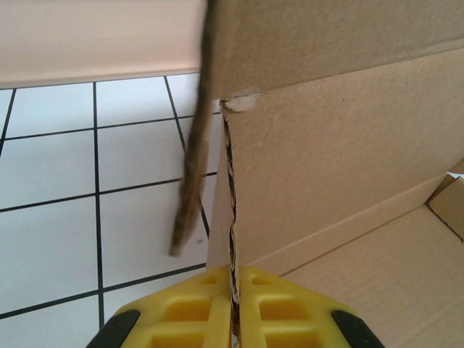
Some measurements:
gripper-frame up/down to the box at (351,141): up by 2.7 cm
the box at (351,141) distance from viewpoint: 13.5 cm
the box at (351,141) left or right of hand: right
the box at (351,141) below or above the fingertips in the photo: above
